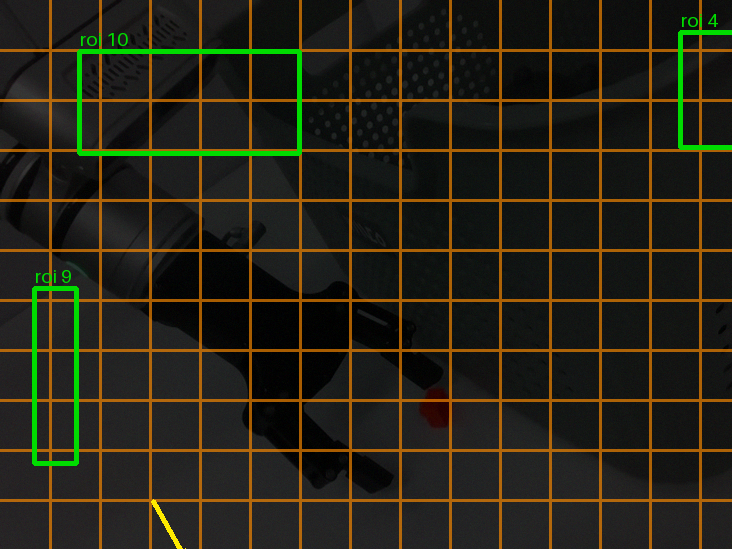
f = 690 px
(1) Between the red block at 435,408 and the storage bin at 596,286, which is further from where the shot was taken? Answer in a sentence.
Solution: The red block, it's more distant.
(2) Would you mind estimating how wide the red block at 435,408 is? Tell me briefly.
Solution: Somewhere near 1.9 centimeters.
